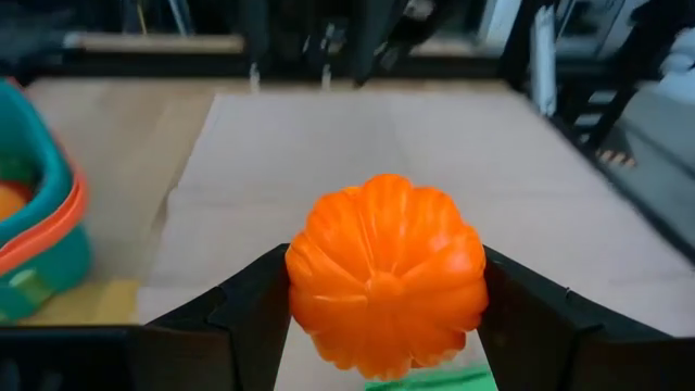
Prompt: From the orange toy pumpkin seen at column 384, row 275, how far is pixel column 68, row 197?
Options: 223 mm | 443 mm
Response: 223 mm

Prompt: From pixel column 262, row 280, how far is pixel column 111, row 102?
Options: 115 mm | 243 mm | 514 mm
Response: 514 mm

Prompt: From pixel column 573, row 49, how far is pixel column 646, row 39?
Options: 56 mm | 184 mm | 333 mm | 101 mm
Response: 101 mm

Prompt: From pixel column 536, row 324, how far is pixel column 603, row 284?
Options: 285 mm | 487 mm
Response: 285 mm

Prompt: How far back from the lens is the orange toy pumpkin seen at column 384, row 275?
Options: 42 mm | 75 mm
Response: 75 mm

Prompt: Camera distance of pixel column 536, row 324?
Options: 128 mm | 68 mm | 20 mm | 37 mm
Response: 68 mm

